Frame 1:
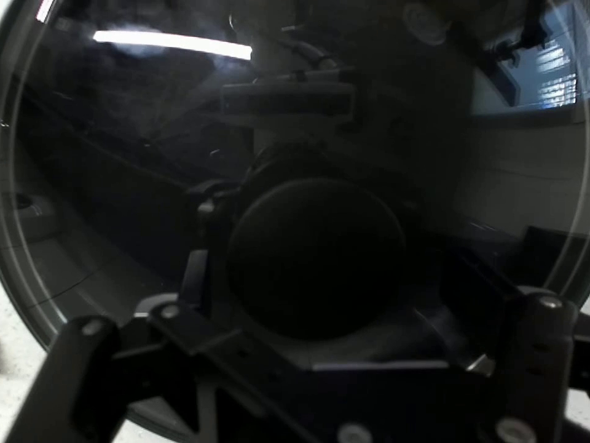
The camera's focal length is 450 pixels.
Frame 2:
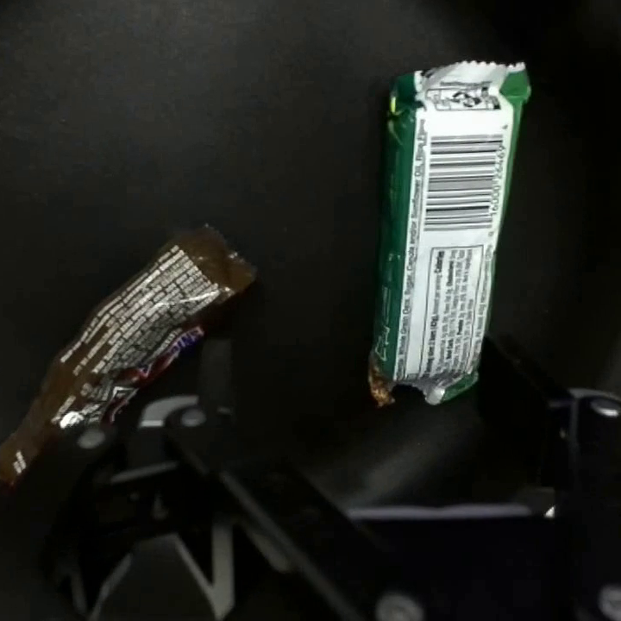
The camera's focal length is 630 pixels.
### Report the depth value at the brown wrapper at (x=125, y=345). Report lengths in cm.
20.2

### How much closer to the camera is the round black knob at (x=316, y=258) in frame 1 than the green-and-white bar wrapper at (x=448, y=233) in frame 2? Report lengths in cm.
6.7

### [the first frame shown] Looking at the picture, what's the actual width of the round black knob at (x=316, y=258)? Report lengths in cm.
5.2

